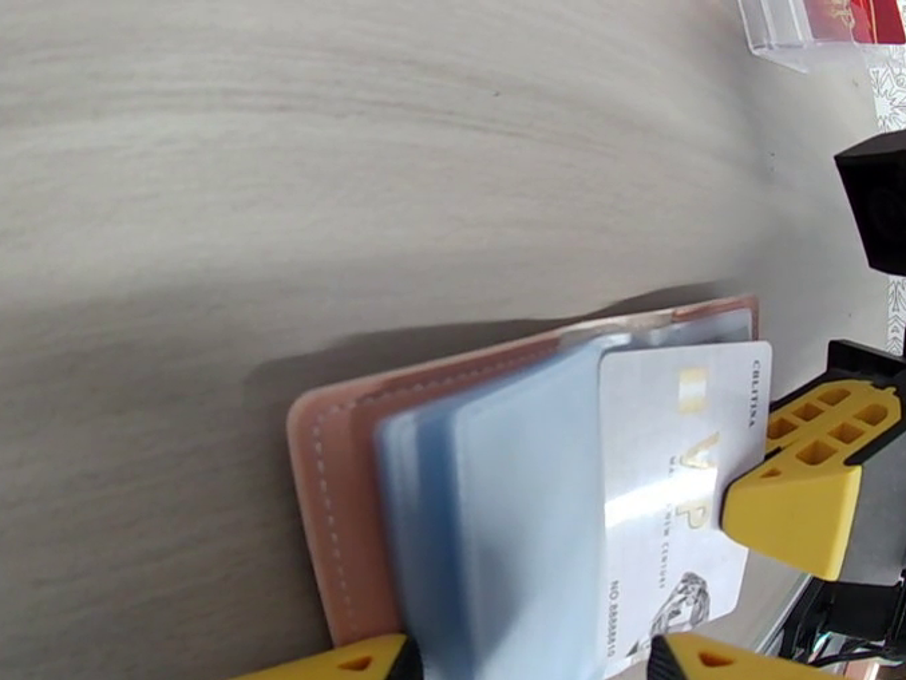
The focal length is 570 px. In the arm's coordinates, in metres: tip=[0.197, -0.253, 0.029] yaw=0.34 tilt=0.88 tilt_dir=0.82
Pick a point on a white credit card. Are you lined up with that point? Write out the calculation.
White credit card: at (685, 411)
Where the gripper would land if lowered straight down: (490, 654)
Error right in the picture ≈ 0.058 m
Error up in the picture ≈ 0.041 m
Picture right, in the arm's axes = (cos(yaw), sin(yaw)) = (cos(0.34), sin(0.34)) = (0.943, 0.333)
Picture up, in the arm's axes = (-sin(yaw), cos(yaw)) = (-0.333, 0.943)
Move = error right × picture right + error up × picture up = 0.058 × (0.943, 0.333) + 0.041 × (-0.333, 0.943) = (0.041, 0.058) m
Target = tip + move = (0.197, -0.253) + (0.041, 0.058) = (0.238, -0.195) m
Distance to move = √(0.041² + 0.058²) = 0.071 m
Lined up (within 0.02 m)? 0.071 ≥ 0.02, so no
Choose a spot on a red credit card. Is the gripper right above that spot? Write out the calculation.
Red credit card: at (863, 20)
Where the gripper would land if lowered straight down: (490, 654)
Error right in the picture ≈ 0.193 m
Error up in the picture ≈ 0.219 m
Picture right, in the arm's axes = (cos(yaw), sin(yaw)) = (cos(0.34), sin(0.34)) = (0.943, 0.333)
Picture up, in the arm's axes = (-sin(yaw), cos(yaw)) = (-0.333, 0.943)
Move = error right × picture right + error up × picture up = 0.193 × (0.943, 0.333) + 0.219 × (-0.333, 0.943) = (0.109, 0.271) m
Target = tip + move = (0.197, -0.253) + (0.109, 0.271) = (0.306, 0.018) m
Distance to move = √(0.109² + 0.271²) = 0.292 m
Lined up (within 0.02 m)? 0.292 ≥ 0.02, so no
